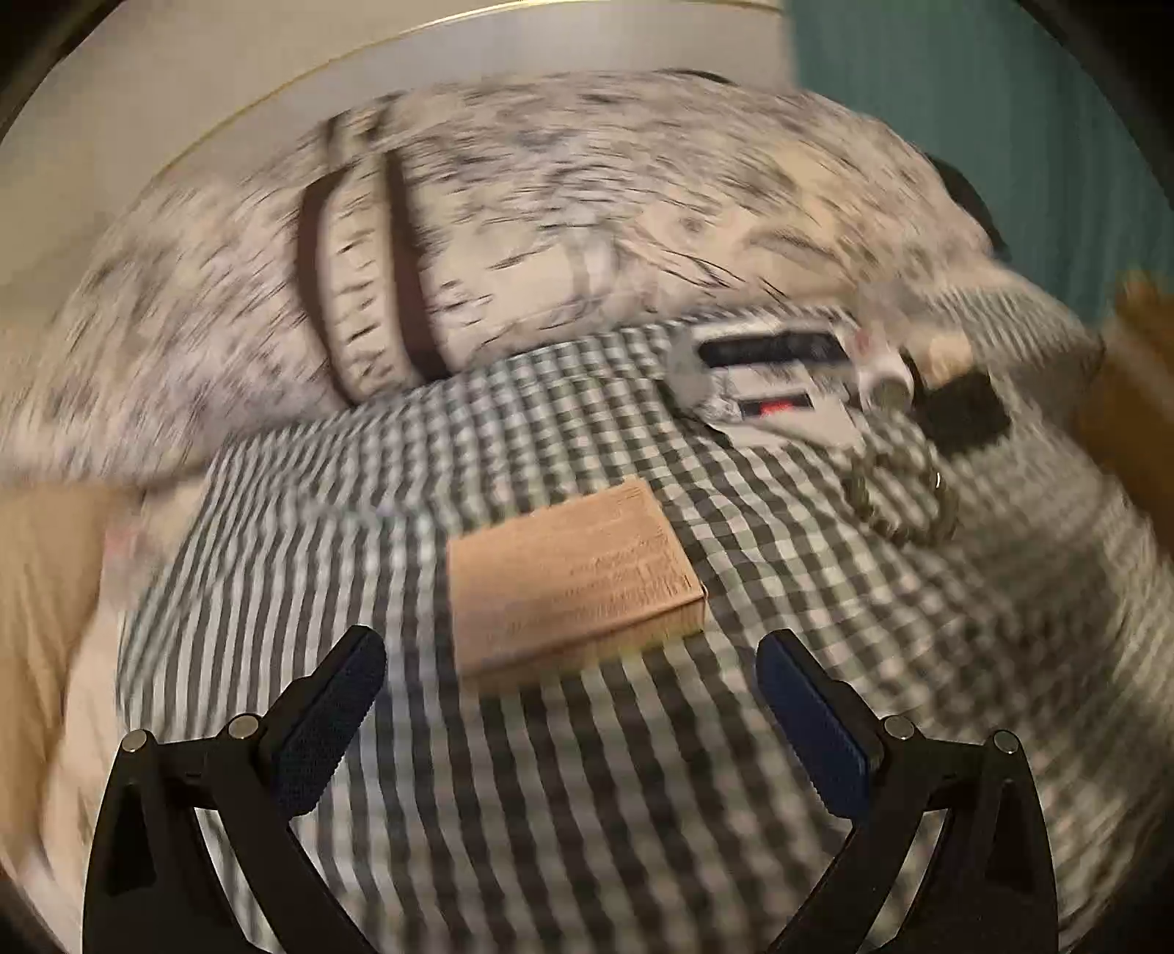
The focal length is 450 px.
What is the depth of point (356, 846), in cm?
13.9
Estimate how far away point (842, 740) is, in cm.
6.4
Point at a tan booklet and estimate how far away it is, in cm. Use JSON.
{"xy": [560, 588], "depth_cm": 18.5}
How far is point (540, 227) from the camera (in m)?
0.328
